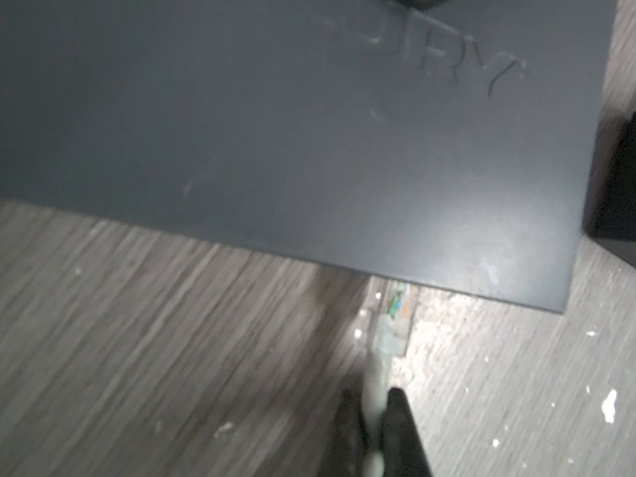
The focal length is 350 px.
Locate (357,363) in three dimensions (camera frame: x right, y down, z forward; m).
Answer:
(0.012, 0.033, 0.101)

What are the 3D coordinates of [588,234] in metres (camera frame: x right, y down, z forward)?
(0.097, -0.001, 0.112)

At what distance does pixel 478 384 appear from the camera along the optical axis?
0.354 feet

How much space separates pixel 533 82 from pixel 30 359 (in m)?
0.137

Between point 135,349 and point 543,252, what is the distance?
10.6 cm

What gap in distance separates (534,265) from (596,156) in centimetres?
6.1

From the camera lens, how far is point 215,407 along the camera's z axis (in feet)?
0.312

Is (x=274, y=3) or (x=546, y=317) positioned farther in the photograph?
(x=546, y=317)

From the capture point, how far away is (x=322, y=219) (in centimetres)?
7.7

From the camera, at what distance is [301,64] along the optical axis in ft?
0.248

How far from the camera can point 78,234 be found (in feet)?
0.290

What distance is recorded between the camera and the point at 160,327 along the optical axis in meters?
0.092

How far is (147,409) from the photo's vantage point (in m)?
0.093

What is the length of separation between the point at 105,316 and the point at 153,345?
12 mm

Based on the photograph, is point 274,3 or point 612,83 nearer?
point 274,3

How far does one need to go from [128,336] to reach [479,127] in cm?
9.8

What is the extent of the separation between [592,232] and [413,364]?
0.079 m

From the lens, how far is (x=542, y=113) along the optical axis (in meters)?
0.085

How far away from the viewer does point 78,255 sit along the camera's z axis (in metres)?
0.089

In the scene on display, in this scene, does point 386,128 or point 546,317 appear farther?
point 546,317

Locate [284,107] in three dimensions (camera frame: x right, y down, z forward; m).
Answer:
(-0.007, -0.027, 0.075)
